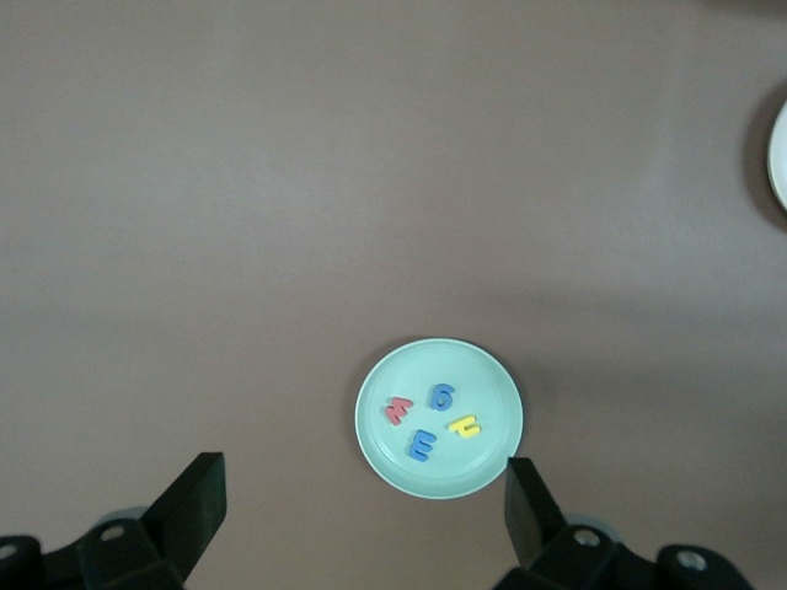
The physical width of the pale mint-green plate comes out to 198 millimeters.
